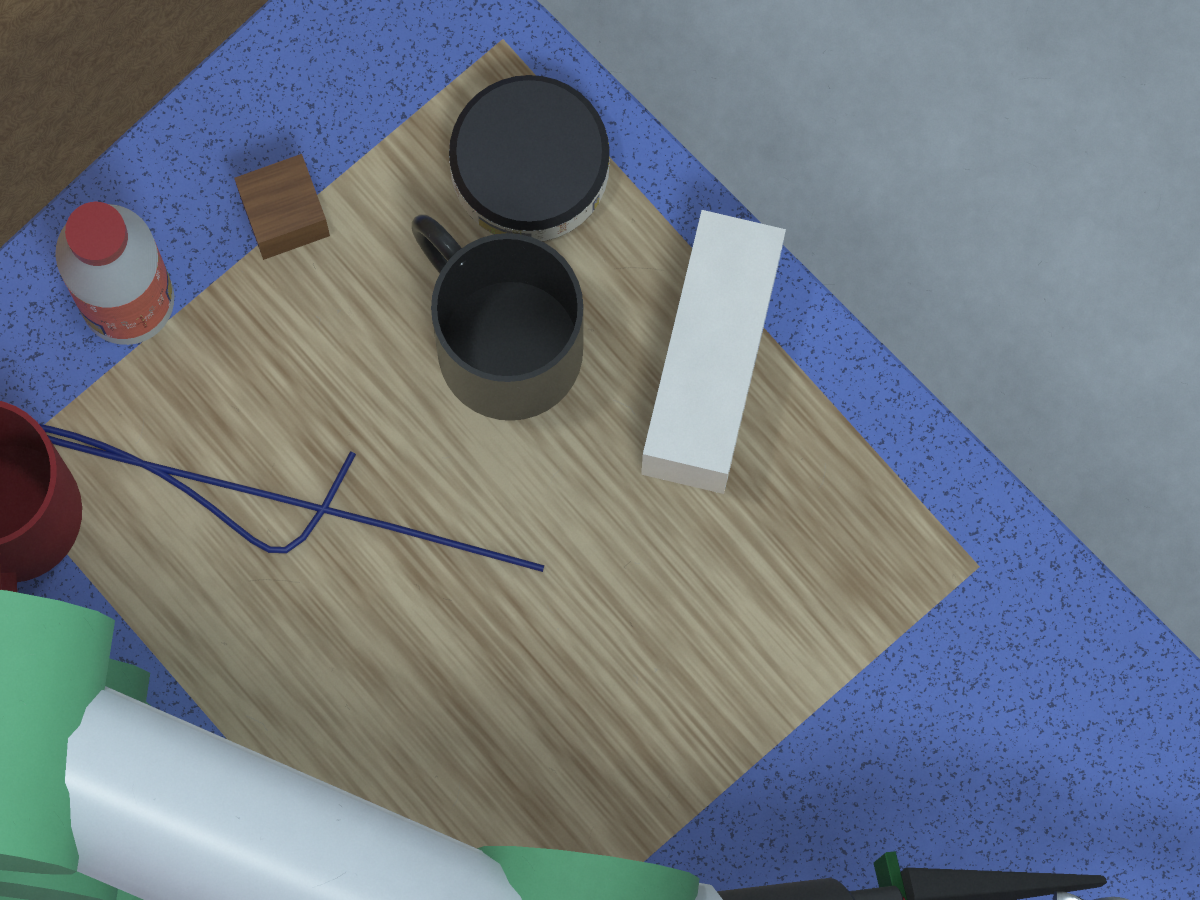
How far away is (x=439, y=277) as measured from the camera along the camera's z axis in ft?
7.214

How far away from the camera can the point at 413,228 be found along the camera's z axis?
224.1 centimetres

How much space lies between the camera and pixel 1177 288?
2959 millimetres

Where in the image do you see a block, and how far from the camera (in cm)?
(712, 351), 223.6 cm

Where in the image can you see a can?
[529,157]

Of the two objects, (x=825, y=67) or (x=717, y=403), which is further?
(x=825, y=67)

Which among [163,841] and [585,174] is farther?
[585,174]

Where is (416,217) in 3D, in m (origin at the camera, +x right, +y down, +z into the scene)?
(-0.095, -0.120, 2.235)

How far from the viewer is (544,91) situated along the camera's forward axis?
2.286 meters

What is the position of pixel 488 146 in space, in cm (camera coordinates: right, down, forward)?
(-5.9, -16.0, 228.1)

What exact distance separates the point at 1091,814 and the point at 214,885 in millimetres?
544

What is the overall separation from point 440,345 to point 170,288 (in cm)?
16.8

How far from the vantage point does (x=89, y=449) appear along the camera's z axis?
7.484 feet

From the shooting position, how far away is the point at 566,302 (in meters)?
2.274

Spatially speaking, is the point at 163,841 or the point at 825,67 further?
the point at 825,67

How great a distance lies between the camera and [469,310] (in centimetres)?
229.6

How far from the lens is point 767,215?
2967mm

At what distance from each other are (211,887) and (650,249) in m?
0.532

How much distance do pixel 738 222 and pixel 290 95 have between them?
0.260 metres
